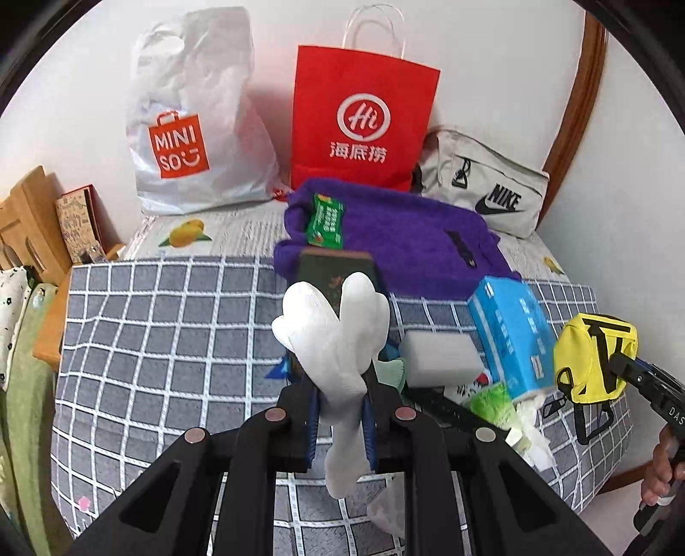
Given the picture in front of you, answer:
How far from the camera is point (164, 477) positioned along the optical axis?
4.5 cm

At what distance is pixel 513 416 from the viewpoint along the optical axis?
20.9 centimetres

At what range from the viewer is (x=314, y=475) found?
7.22 inches

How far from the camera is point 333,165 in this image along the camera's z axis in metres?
0.418

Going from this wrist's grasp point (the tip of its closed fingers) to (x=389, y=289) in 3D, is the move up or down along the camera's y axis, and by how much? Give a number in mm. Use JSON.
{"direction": "up", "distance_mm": 44}

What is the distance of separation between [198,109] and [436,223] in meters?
0.427

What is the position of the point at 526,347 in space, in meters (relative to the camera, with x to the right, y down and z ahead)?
(0.206, 0.055, 0.231)

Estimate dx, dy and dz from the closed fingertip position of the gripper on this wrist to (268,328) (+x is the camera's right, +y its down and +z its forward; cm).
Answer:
(-7.3, -0.2, 13.8)

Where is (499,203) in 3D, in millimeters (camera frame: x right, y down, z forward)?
(329, -191, 439)

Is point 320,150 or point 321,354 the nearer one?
point 321,354

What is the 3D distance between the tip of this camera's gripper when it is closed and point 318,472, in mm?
127

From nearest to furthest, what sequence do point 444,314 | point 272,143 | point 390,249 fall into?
point 444,314 → point 390,249 → point 272,143

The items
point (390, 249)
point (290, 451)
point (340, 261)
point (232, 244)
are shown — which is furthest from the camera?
point (390, 249)

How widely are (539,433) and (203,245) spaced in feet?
1.610

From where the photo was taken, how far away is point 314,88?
307mm

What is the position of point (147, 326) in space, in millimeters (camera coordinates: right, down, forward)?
(-219, 33, 244)

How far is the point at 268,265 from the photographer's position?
0.308 meters

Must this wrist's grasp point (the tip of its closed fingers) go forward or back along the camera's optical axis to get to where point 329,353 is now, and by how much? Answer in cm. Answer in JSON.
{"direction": "back", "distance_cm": 3.6}

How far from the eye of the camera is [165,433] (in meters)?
0.180

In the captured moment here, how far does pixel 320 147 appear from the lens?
39.1cm

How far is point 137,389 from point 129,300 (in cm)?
12.1

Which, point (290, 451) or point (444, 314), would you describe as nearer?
point (290, 451)

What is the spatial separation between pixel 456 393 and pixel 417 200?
33.9 cm

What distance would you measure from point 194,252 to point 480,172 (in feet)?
1.704

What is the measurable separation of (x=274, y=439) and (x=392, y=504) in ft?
0.603

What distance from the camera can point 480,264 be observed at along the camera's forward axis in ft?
1.288

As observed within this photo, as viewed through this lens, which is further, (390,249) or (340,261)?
(390,249)
